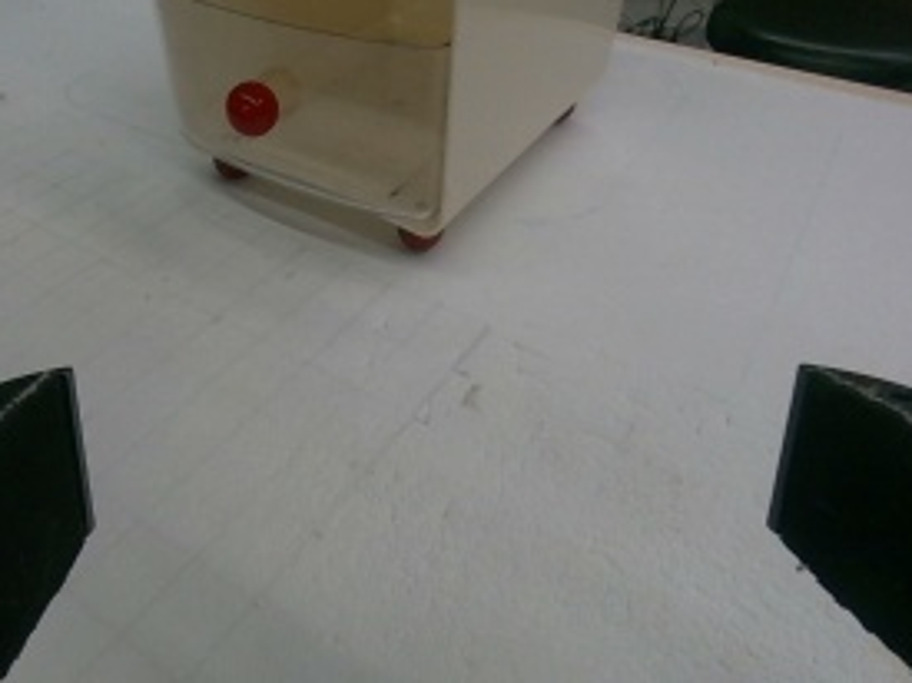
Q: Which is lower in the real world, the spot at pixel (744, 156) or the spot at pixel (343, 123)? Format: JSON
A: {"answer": "spot at pixel (744, 156)"}
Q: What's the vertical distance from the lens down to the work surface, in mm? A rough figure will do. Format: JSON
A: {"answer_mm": 157}
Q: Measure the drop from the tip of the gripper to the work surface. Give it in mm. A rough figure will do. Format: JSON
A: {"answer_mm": 74}
